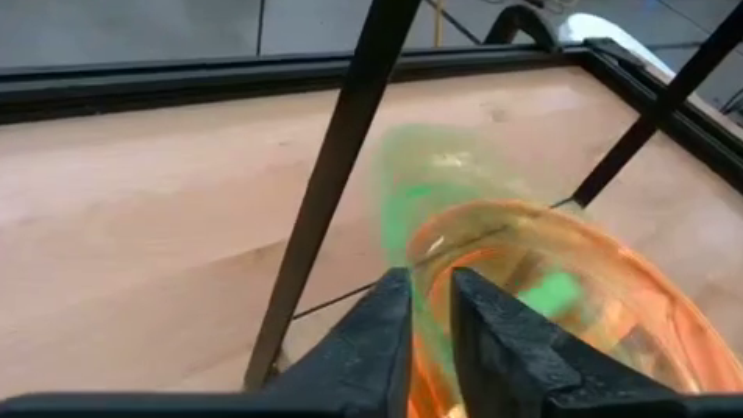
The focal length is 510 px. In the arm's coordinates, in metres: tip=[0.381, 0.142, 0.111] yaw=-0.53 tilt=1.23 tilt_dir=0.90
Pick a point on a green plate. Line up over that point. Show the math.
Green plate: pixel (447, 184)
Spot straight below the gripper: below the picture
Gap right in the picture ≈ 0.073 m
Gap up in the picture ≈ 0.194 m
Picture right, in the arm's axes = (cos(yaw), sin(yaw)) = (cos(-0.53), sin(-0.53)) = (0.863, -0.506)
Picture up, in the arm's axes = (-sin(yaw), cos(yaw)) = (0.506, 0.863)
Move = gap right × picture right + gap up × picture up = 0.073 × (0.863, -0.506) + 0.194 × (0.506, 0.863) = (0.161, 0.130) m
New position = tip + move = (0.381, 0.142) + (0.161, 0.130) = (0.542, 0.272) m
Distance to move = √(0.161² + 0.130²) = 0.207 m
Lined up before the move (within 0.02 m)? 0.207 ≥ 0.02, so no
